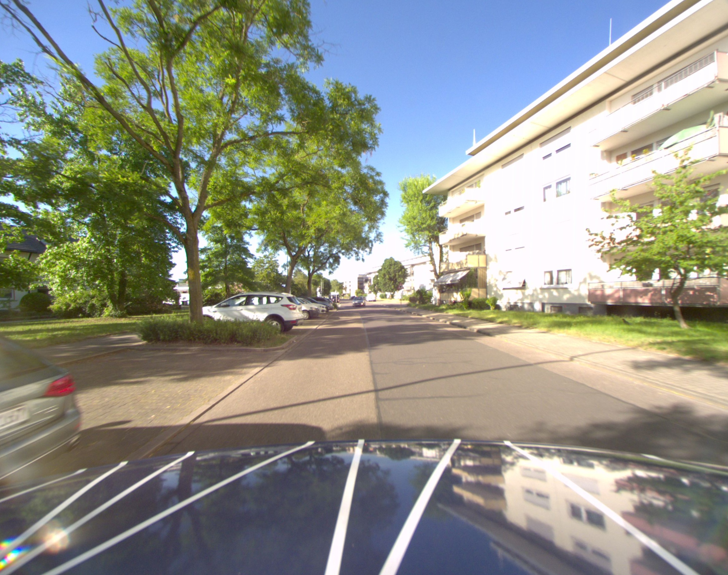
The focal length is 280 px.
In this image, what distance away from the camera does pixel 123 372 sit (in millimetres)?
6309

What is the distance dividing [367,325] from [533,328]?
25.7 ft

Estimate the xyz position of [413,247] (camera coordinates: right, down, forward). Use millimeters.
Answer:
(5285, -4279, 30507)

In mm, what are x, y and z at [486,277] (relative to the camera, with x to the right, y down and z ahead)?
(10072, -812, 23564)

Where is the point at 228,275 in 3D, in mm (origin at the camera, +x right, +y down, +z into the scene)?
(-15127, -1296, 31563)

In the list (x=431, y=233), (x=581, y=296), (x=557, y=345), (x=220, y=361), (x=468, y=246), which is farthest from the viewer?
(x=431, y=233)

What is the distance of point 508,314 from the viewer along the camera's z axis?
57.7 feet

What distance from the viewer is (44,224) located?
12.8 m

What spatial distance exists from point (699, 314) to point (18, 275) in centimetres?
2962

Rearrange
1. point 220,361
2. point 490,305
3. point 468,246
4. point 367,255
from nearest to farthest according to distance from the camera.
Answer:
point 220,361
point 490,305
point 468,246
point 367,255

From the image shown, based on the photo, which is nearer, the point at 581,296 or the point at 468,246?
the point at 581,296

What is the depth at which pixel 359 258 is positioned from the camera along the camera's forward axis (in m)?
37.7

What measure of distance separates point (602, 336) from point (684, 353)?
2240 millimetres

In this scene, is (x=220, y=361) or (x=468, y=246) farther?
(x=468, y=246)

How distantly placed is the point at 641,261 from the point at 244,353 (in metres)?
12.3

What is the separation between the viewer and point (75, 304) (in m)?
21.4

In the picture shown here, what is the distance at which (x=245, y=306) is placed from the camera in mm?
10995

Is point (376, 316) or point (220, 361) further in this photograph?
point (376, 316)

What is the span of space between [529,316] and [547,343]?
23.2 ft

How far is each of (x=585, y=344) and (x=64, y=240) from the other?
980 inches

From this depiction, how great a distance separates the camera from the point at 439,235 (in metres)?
29.6

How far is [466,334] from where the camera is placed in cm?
1169

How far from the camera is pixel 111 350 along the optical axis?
26.6 ft
